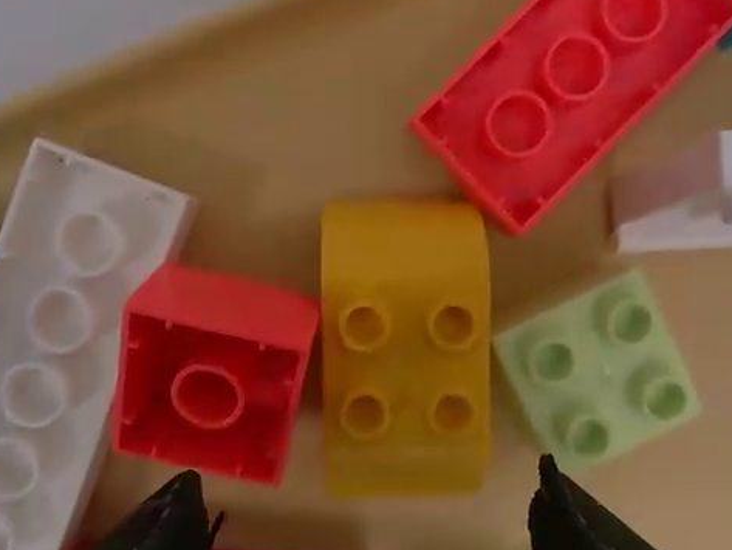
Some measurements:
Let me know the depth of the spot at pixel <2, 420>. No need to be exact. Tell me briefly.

5 inches from the camera.

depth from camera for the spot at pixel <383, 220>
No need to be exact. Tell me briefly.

5 inches or so.

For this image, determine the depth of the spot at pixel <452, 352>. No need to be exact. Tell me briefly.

Close to 4 inches.

